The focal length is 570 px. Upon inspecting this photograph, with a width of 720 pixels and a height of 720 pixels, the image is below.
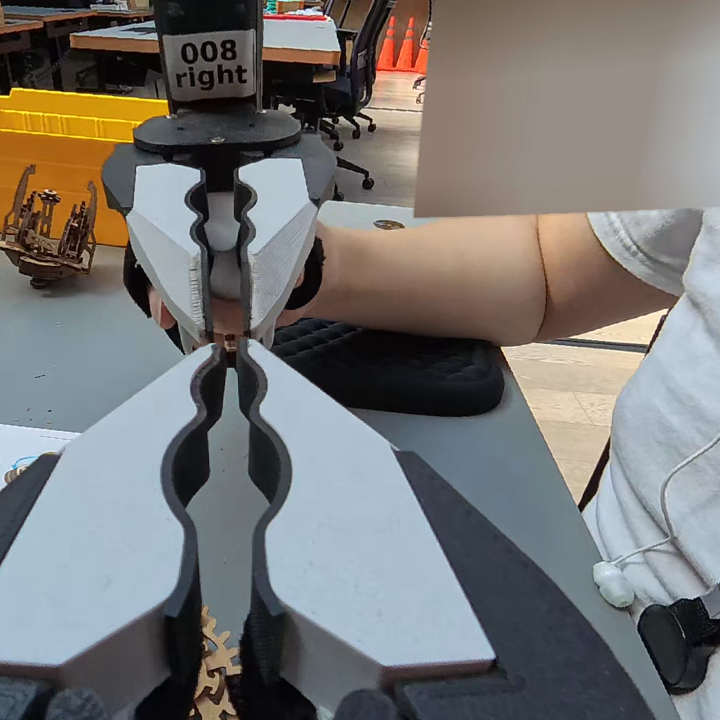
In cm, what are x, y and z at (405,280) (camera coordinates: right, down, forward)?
(2.2, -4.9, 38.5)

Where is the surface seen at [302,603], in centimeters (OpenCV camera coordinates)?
(-0.8, 3.1, 6.9)

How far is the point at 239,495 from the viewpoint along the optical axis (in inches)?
11.35

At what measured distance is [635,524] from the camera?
0.961 ft

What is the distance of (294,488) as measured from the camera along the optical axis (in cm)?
8.7

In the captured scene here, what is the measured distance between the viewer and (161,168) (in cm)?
21.4

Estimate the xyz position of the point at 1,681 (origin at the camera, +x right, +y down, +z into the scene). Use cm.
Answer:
(-4.0, 3.6, 5.3)

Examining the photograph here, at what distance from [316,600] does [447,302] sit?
343 millimetres

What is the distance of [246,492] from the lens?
11.46 inches

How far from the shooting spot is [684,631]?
0.248 metres

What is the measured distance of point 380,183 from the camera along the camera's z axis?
3.648 metres

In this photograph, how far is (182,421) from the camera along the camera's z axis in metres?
0.098

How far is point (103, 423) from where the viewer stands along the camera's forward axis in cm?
9.5
